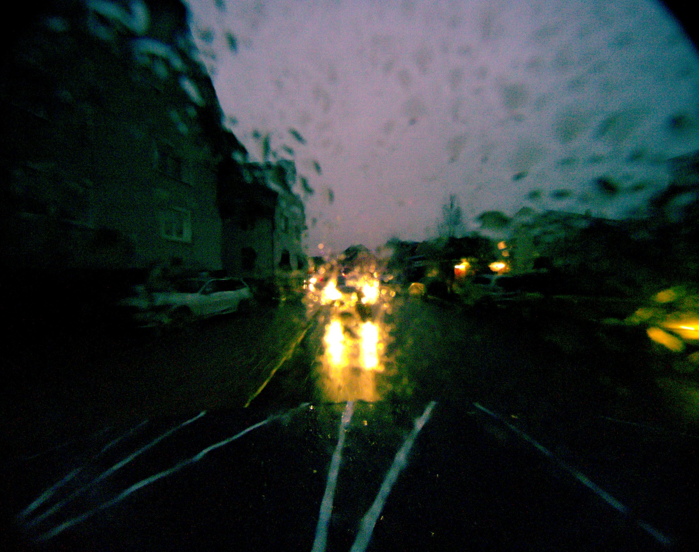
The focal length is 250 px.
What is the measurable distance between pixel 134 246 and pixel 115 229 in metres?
0.66

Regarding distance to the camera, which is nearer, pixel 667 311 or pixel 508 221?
pixel 667 311

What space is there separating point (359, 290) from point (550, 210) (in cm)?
3509

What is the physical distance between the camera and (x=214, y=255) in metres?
11.0

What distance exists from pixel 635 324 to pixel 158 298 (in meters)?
11.2

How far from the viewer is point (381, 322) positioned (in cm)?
901

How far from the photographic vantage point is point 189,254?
9658 mm

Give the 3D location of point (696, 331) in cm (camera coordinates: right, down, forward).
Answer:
(586, 88, 415)

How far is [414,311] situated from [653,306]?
7.65m

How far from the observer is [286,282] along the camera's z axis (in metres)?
18.9

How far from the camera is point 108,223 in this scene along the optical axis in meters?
6.87

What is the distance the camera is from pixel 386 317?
978 cm

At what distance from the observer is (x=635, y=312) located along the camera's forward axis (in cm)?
476

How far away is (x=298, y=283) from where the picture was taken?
74.0 feet

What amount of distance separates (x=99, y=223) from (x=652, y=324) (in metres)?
12.7

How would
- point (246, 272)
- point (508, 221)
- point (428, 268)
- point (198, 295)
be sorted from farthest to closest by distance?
point (508, 221) → point (428, 268) → point (246, 272) → point (198, 295)

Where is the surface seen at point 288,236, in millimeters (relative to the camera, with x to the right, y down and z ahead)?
(-5095, -3458, 19956)

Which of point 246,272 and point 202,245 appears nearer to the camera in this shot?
point 202,245

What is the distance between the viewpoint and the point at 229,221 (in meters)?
17.4

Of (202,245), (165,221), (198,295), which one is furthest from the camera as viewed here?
(202,245)

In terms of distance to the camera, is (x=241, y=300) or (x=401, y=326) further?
(x=241, y=300)

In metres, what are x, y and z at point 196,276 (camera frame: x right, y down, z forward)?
(-6.22, -0.10, 9.92)

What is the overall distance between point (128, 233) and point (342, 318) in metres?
7.73
